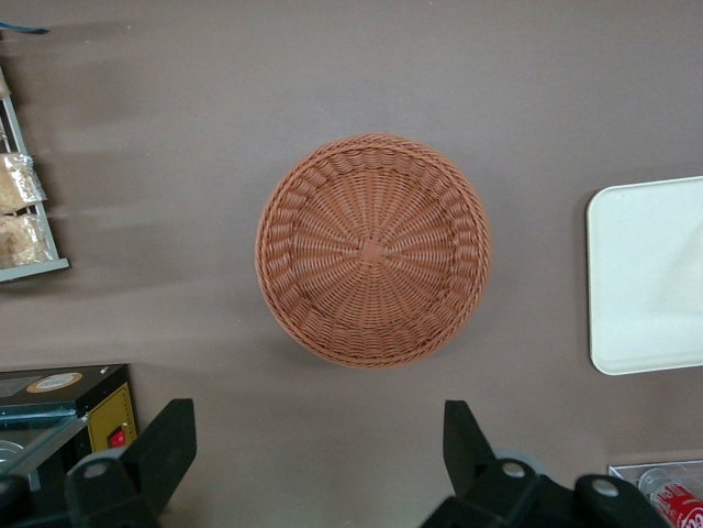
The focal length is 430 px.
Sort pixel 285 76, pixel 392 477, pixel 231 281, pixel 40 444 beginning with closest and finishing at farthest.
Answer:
pixel 40 444 < pixel 285 76 < pixel 231 281 < pixel 392 477

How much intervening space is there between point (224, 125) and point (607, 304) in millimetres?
578

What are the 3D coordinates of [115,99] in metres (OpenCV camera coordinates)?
(-0.314, -0.223, 0.556)

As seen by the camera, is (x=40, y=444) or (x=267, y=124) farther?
(x=267, y=124)

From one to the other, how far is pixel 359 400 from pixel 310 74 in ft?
1.491

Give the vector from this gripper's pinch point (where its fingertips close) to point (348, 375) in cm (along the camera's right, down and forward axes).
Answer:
(0.4, 10.0, 45.3)

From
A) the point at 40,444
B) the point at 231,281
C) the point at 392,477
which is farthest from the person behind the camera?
the point at 392,477

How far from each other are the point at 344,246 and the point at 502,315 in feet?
0.797

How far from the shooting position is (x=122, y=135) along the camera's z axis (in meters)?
0.564

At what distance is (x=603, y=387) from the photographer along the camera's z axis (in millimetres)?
616

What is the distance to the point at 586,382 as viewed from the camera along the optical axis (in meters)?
0.615

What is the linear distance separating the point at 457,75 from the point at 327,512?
65.5 cm

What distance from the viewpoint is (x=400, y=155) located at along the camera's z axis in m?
0.519

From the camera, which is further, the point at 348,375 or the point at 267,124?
the point at 348,375

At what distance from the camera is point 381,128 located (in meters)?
0.558

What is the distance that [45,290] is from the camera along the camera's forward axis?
23.59 inches

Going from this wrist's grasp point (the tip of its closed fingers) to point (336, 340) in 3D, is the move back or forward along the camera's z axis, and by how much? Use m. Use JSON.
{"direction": "forward", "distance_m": 0.409}

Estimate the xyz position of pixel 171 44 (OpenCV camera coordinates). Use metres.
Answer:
(-0.235, -0.289, 0.544)

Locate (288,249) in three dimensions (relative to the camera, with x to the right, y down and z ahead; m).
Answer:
(-0.088, -0.027, 0.567)

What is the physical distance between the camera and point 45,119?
1.840ft

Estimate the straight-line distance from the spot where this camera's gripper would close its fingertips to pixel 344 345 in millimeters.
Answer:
410

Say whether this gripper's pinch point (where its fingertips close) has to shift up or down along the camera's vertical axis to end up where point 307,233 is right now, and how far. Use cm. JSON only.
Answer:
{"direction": "up", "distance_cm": 10.0}

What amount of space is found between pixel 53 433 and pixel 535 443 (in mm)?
631

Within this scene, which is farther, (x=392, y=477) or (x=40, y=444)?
(x=392, y=477)

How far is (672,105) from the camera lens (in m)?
0.552

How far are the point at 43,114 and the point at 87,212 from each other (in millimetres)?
136

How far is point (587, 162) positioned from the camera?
56.4 centimetres
